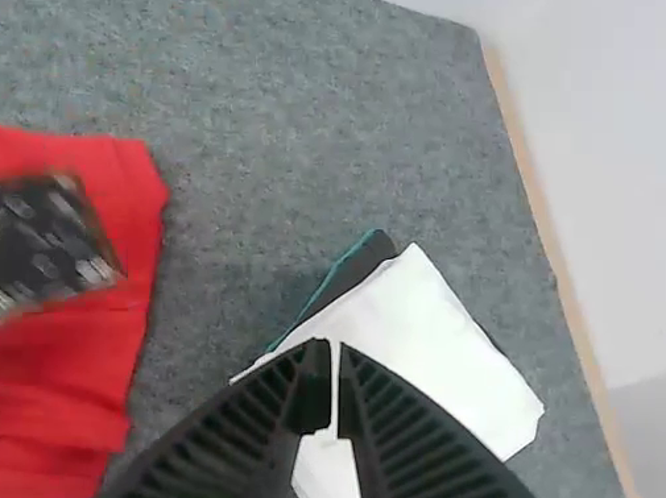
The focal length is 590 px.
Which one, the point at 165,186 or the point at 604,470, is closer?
the point at 165,186

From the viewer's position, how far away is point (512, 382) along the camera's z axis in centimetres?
38.4

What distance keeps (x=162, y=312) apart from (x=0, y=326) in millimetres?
85

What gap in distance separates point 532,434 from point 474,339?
70 mm

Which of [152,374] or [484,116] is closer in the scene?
[152,374]

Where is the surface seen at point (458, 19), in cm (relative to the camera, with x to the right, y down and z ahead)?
(13.6, -24.9, 64.3)

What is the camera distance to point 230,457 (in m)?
0.095

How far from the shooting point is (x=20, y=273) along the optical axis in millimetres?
164

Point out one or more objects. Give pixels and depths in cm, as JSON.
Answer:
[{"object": "dark green shirt", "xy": [358, 257], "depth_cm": 41.4}]

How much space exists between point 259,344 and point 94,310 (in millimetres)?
101

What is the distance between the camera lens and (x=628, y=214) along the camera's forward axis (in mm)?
514

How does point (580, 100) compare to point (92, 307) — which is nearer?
point (92, 307)

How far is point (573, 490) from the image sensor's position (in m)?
0.457

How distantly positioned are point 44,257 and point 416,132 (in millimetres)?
423

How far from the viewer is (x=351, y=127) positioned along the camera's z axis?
51.0 centimetres

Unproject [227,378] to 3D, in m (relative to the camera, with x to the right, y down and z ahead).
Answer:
(-0.065, 0.080, 0.372)

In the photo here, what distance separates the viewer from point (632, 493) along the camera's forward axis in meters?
0.485

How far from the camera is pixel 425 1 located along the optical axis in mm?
613
